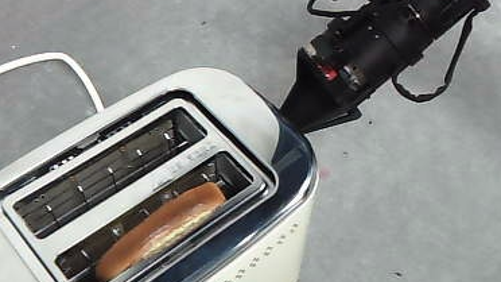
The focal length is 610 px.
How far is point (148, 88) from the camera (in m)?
0.467
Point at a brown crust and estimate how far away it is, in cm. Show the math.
Pixel: (179, 215)
Edge pixels: (97, 276), (219, 187)
Apparent size = sqrt((219 - 97)^2 + (276 - 187)^2) = 151 px
Real size: about 10.2 cm
Distance from the camera = focal length * real size / apparent size = 610 * 10.2 / 151 = 41.2 cm
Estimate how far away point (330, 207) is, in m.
0.623
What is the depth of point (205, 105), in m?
0.457
